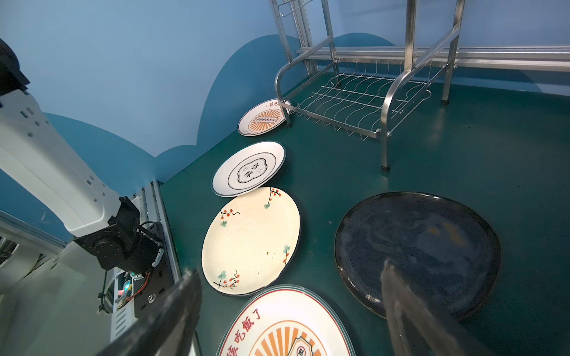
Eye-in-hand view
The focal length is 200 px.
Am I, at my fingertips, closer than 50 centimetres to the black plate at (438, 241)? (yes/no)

Yes

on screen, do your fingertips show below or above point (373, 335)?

Above

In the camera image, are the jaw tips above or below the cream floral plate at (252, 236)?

Below

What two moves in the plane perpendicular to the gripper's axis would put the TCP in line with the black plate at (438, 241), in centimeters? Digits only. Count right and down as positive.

20.6, 12.2

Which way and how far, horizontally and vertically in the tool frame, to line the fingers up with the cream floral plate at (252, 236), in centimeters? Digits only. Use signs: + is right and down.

-6.2, 20.0

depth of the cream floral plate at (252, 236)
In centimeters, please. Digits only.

38.0

